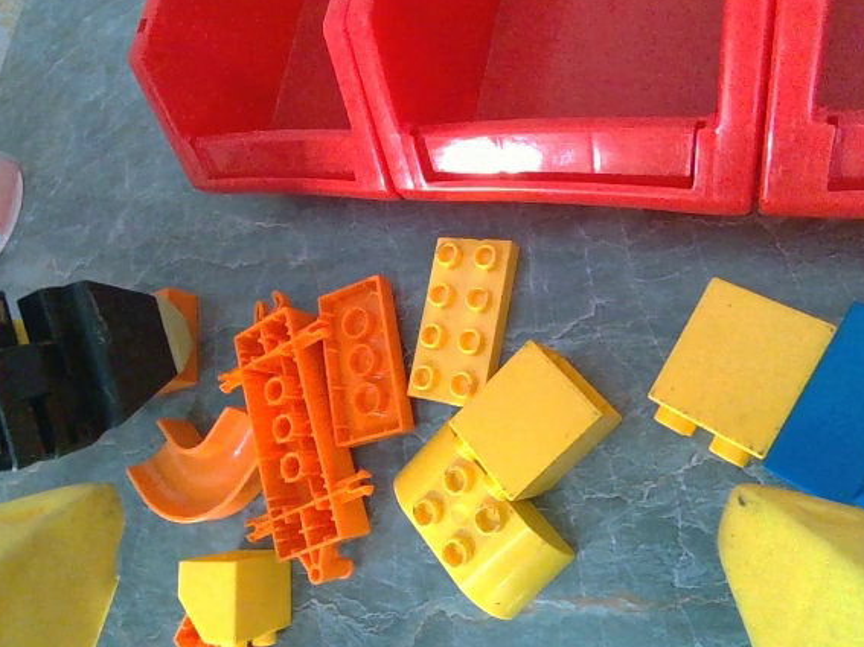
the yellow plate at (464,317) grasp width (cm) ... 3
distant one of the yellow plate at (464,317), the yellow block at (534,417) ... yellow plate
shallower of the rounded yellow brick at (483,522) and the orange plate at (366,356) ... rounded yellow brick
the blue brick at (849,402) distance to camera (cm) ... 14
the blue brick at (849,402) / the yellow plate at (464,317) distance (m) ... 0.12
